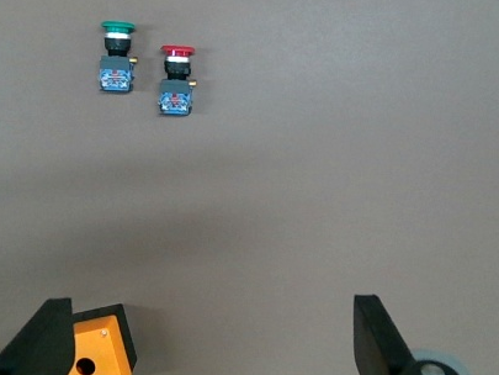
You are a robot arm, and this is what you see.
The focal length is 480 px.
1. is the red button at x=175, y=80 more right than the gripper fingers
no
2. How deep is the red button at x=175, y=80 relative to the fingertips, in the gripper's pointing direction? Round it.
0.38 m
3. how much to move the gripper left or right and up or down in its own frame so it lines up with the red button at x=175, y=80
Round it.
0.06 m to the left and 0.07 m up
